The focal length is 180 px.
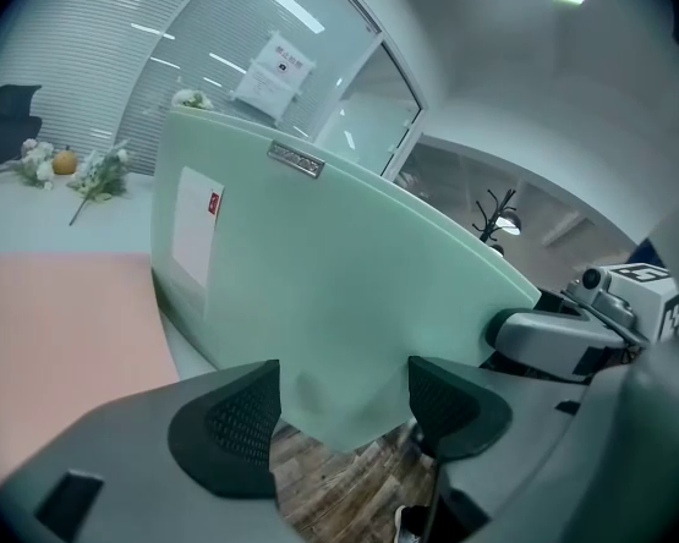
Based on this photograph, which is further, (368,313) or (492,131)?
(492,131)

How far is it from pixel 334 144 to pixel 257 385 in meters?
2.311

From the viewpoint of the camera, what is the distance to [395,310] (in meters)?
0.089

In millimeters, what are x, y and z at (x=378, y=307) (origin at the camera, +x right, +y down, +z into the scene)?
(20, 18, 91)

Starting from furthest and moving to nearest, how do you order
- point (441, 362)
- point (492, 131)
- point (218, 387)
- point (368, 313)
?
1. point (492, 131)
2. point (368, 313)
3. point (441, 362)
4. point (218, 387)

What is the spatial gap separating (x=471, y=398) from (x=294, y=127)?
4.819 feet

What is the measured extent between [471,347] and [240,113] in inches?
53.43

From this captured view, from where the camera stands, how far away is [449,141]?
4.969 ft

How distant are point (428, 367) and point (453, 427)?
0.088 ft

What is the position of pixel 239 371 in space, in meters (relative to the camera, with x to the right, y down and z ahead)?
(-0.042, 0.041, 0.066)

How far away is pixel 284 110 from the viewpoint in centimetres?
92.8

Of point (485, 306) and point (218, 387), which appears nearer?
point (218, 387)

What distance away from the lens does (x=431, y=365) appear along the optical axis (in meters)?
0.071

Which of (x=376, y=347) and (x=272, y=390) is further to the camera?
(x=376, y=347)

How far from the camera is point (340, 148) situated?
1830mm

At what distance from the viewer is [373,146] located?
171.4cm

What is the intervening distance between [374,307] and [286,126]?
139.3 centimetres

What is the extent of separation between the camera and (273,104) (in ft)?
2.838

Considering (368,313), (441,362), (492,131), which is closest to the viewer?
(441,362)

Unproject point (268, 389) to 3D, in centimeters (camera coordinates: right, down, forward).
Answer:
(-3.2, 5.3, 7.2)

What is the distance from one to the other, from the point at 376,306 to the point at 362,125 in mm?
2200

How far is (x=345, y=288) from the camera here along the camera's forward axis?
9.4cm

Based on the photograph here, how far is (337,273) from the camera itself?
9.3cm
